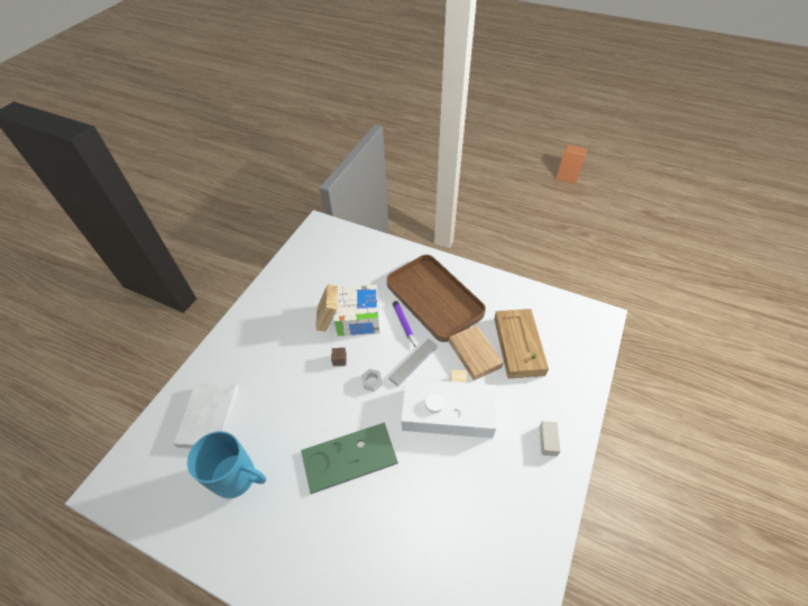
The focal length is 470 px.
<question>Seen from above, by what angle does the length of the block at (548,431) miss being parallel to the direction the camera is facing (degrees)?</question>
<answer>7</answer>
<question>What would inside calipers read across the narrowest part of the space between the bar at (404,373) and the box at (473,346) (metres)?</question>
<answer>0.028</answer>
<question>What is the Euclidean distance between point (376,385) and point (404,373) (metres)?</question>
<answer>0.065</answer>
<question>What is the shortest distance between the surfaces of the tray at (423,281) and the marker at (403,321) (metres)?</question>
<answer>0.008</answer>
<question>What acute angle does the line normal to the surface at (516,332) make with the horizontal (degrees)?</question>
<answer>89</answer>
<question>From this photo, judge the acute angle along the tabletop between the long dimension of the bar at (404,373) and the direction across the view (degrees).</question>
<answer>48</answer>
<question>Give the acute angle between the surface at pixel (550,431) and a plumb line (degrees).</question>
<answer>90</answer>
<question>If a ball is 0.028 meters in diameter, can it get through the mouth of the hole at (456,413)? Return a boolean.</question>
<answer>false</answer>
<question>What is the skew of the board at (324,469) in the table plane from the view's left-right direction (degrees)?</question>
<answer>19</answer>
